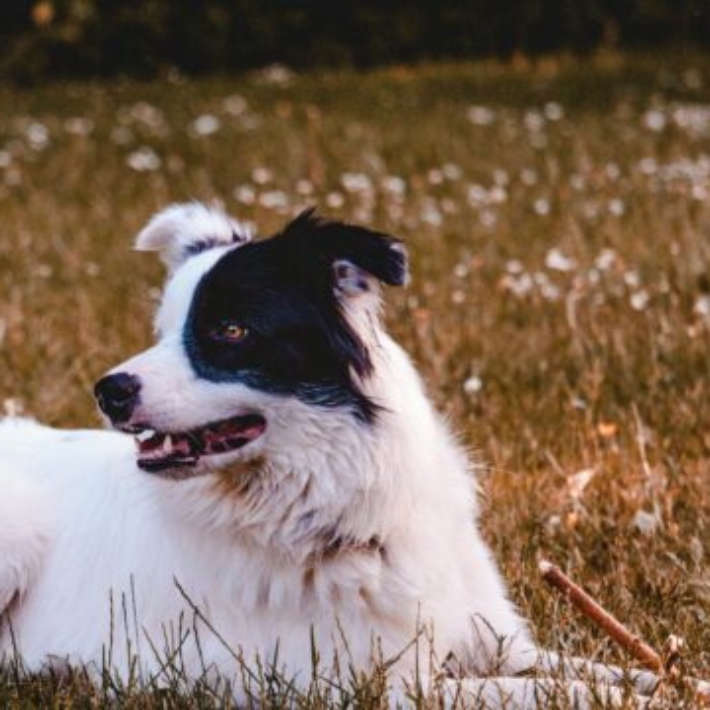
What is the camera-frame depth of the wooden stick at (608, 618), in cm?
300.8
